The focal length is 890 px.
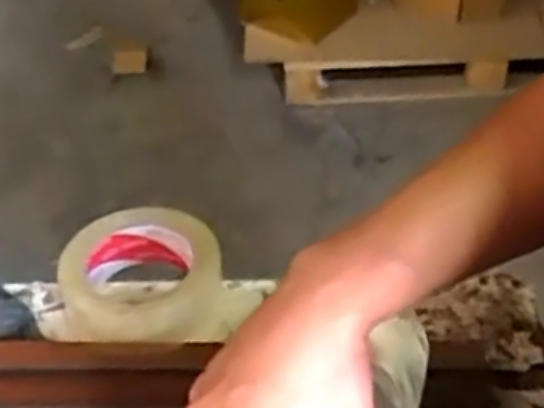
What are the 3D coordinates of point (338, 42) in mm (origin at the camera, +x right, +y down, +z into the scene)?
(172, -415, 2281)

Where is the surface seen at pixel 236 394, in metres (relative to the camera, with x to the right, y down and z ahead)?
(-0.015, 0.082, 0.383)

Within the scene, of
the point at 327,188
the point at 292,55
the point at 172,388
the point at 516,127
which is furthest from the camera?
the point at 292,55

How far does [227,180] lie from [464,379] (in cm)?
146.7

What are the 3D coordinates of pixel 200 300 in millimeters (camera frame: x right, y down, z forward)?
(-49, 66, 618)

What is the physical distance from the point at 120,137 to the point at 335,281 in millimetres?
1899

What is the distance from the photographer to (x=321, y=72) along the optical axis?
2271 mm

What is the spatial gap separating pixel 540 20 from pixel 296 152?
0.820 meters

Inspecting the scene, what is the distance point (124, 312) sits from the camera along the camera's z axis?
23.56 inches

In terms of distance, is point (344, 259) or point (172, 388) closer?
point (344, 259)

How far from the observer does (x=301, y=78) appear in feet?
7.459

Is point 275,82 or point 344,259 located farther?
point 275,82

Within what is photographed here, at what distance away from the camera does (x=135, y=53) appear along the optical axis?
2.497 m

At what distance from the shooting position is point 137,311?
59.9cm

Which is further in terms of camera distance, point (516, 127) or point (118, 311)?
point (118, 311)

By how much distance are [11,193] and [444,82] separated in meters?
1.114

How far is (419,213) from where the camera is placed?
0.406 m

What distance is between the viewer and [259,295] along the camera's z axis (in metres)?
0.657

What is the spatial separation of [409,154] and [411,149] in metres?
0.012

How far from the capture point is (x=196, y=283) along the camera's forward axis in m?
0.621

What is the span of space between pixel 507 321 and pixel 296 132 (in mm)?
1560

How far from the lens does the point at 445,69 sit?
2304mm

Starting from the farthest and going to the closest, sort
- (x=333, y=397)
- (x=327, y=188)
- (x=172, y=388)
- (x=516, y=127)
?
1. (x=327, y=188)
2. (x=172, y=388)
3. (x=516, y=127)
4. (x=333, y=397)
